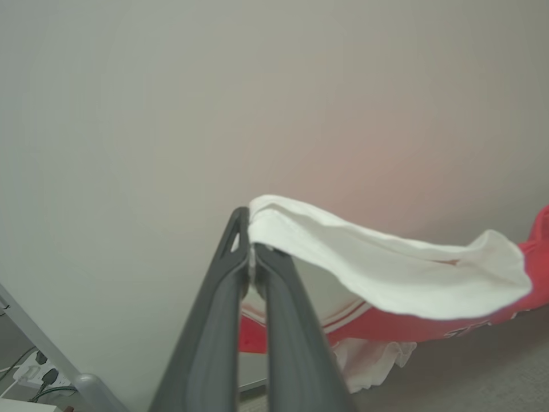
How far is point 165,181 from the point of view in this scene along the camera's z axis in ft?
0.976

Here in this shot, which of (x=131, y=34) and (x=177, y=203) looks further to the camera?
(x=177, y=203)

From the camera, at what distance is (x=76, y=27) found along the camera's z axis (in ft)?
0.722

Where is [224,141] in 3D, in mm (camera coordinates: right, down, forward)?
(-53, -68, 289)

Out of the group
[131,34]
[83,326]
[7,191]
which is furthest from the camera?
[83,326]

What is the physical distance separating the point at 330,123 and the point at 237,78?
10.7 cm

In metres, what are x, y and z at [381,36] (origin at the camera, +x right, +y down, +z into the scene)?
(0.103, -0.165, 0.277)

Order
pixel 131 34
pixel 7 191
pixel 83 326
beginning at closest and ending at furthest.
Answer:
pixel 131 34
pixel 7 191
pixel 83 326

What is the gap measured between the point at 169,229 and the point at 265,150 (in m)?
0.147

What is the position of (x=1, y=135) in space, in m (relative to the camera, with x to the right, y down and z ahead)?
(-0.284, -0.073, 0.251)

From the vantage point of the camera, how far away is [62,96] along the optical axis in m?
0.246

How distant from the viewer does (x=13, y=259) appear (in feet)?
0.980

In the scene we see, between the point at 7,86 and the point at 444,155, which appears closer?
the point at 7,86

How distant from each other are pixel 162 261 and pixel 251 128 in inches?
7.85

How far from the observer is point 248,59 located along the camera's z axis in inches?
10.06

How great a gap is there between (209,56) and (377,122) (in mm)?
190

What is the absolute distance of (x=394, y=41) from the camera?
11.19 inches

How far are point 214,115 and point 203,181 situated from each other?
0.074 m

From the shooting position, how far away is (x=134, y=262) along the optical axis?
337mm

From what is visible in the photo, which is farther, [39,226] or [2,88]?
[39,226]

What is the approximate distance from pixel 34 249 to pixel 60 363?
0.224 m

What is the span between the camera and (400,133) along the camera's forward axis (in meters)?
0.334

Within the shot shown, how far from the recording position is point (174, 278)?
1.168 feet
